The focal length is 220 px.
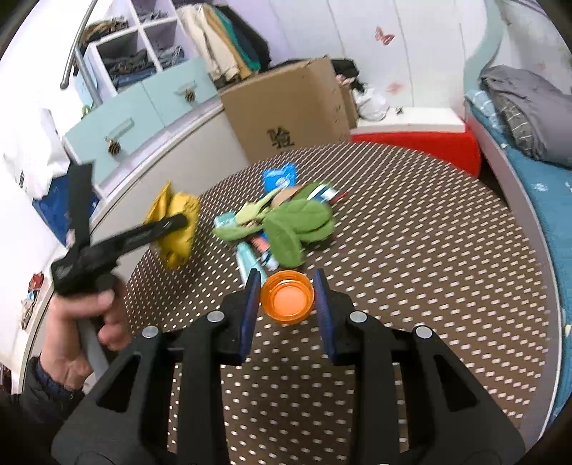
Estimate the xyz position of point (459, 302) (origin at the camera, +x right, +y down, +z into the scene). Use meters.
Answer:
(0.143, 0.068, 0.132)

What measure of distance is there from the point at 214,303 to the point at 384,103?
1336mm

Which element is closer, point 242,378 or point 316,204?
point 242,378

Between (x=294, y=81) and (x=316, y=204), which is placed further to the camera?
(x=294, y=81)

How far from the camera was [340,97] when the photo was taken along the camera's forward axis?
924 millimetres

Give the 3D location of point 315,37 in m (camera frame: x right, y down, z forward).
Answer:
(0.177, -1.160, 1.025)

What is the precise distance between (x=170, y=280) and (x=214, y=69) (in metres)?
1.04

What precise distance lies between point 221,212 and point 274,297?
258 mm

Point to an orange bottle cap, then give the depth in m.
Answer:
(287, 297), 0.113 m

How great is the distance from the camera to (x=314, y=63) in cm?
67.0

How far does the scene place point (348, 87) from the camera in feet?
3.29

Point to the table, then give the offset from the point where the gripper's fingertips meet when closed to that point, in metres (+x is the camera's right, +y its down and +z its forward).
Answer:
(429, 250), offset (0.135, -0.008, 0.050)

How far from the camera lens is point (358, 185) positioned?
28.0 centimetres

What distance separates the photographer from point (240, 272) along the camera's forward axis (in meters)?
0.24

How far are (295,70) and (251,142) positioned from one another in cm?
42.1

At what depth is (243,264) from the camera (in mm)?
234

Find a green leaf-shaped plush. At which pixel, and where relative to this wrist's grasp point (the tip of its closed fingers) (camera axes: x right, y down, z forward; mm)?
(297,229), offset (8, -29, 80)

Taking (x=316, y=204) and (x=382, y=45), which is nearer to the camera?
(x=316, y=204)

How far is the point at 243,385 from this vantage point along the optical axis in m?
0.15

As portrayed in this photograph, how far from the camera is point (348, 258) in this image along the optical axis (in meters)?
0.21
